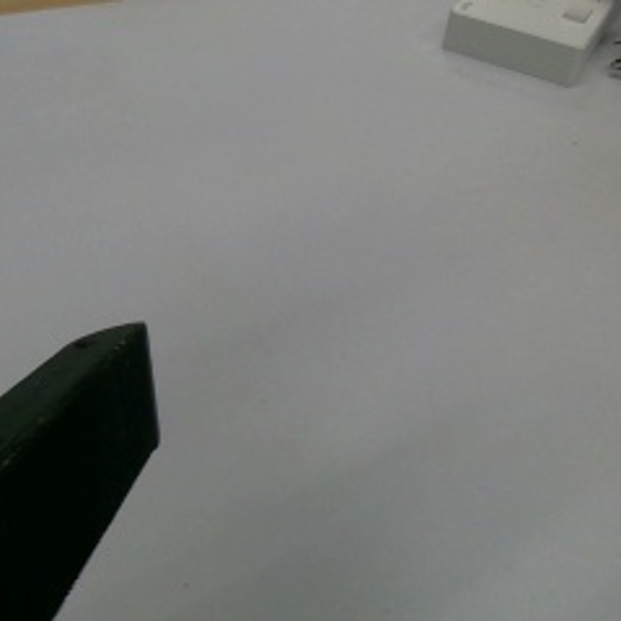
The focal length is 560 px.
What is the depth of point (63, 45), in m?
0.333
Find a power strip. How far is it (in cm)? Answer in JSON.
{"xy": [534, 37], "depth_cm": 33.3}
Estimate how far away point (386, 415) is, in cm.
18.4
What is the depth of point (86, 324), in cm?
20.0
